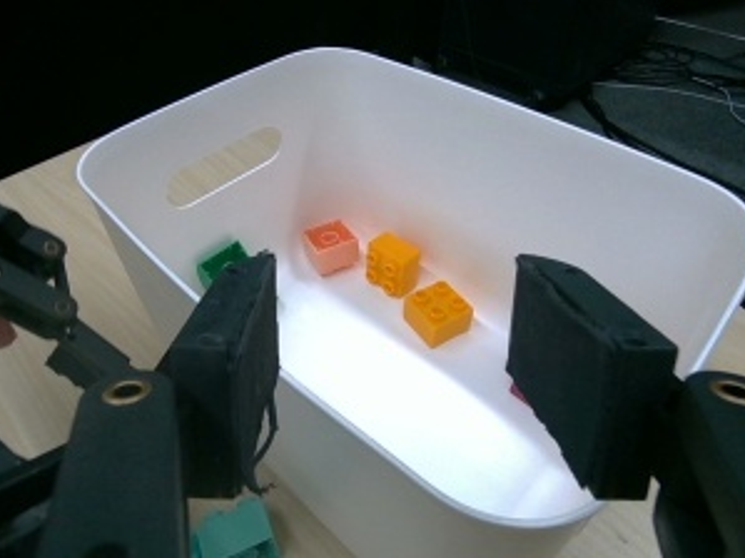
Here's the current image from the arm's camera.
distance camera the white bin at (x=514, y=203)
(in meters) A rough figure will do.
0.30
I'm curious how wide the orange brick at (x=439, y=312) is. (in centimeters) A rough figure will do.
4
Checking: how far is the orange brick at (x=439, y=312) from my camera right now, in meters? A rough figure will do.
0.33
